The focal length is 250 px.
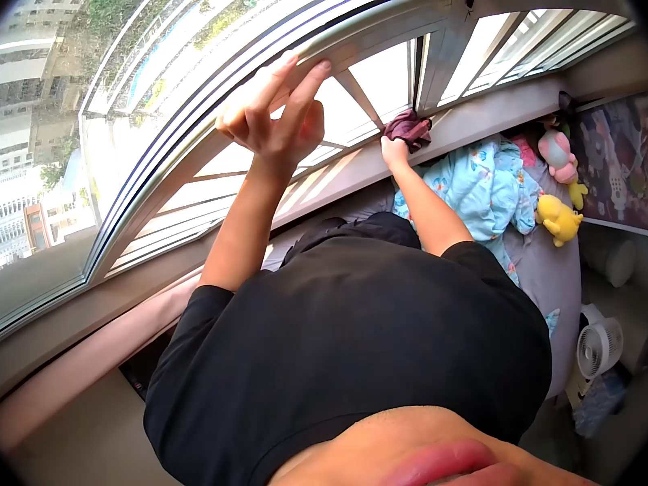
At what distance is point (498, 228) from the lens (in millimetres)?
712

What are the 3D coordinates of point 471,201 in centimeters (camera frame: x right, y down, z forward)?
(51.3, -14.3, 75.1)

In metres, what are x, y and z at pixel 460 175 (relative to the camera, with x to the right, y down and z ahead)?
(0.462, -0.226, 0.731)

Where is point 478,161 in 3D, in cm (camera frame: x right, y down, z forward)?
(51.1, -26.6, 67.9)

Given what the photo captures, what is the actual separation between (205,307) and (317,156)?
57.4cm

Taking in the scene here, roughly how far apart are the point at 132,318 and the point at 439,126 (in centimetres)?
121.0

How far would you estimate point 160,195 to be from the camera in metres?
0.311

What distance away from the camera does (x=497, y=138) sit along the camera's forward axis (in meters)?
0.693

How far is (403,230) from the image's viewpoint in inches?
24.45

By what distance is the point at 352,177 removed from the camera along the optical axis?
824mm

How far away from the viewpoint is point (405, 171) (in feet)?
1.834

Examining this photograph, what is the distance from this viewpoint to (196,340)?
0.249 m

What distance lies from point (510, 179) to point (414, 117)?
0.393 meters

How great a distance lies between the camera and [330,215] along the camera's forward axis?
1.068m

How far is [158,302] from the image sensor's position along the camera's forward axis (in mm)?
762
